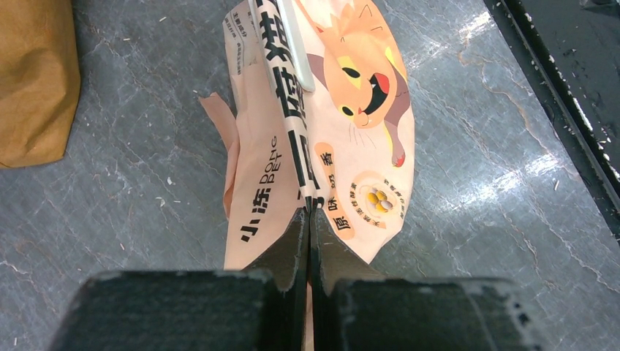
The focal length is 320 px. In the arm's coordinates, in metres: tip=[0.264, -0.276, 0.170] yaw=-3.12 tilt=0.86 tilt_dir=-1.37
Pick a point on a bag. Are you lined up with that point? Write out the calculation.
Bag: pixel (39, 72)
Going straight down, the gripper lands at: (346, 189)
Offset right in the picture ≈ -0.277 m
Offset up in the picture ≈ 0.109 m
Picture right, in the arm's axes = (cos(yaw), sin(yaw)) = (cos(-3.12), sin(-3.12)) = (-1.000, -0.022)
Picture up, in the arm's axes = (-sin(yaw), cos(yaw)) = (0.022, -1.000)
Move = offset right × picture right + offset up × picture up = -0.277 × (-1.000, -0.022) + 0.109 × (0.022, -1.000) = (0.279, -0.103) m
New position = tip + move = (0.264, -0.276) + (0.279, -0.103) = (0.543, -0.379) m
Distance to move = √(0.279² + (-0.103)²) = 0.297 m
Lined up (within 0.02 m)? 0.297 ≥ 0.02, so no
